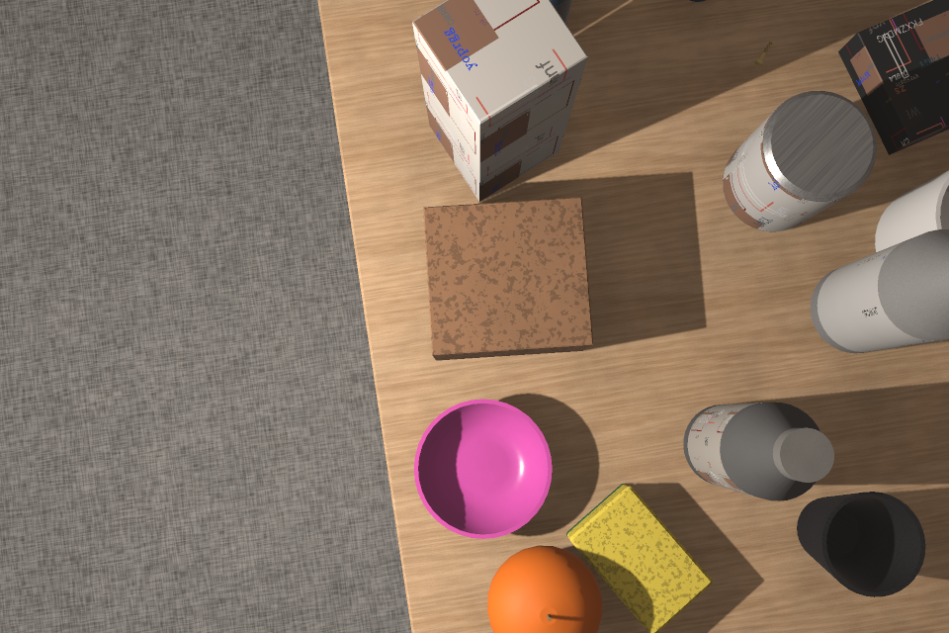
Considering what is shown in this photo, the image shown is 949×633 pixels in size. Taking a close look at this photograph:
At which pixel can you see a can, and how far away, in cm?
[800, 161], 61.3 cm

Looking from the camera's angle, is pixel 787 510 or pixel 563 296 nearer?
pixel 563 296

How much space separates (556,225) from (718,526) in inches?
9.96

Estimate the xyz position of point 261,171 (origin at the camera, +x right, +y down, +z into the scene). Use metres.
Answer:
(-0.370, -0.251, 1.647)

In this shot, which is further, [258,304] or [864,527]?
[258,304]

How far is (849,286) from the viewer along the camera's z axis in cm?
64.0

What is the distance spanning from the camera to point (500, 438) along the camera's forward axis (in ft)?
2.297

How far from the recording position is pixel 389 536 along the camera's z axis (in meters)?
1.582

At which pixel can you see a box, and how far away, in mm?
(507, 279), 651 mm

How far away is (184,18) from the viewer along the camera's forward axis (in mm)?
1676

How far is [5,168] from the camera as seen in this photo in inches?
64.93

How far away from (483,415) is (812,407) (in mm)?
244

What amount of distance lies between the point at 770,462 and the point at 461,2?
316mm

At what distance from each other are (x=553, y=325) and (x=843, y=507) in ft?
0.848

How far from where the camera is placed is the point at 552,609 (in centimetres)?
62.0

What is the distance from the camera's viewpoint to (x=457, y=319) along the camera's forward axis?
648 millimetres

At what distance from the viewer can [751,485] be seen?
57.0 centimetres

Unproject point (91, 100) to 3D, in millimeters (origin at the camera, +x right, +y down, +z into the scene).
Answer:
(-670, -378, 1661)

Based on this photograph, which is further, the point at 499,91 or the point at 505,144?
the point at 505,144
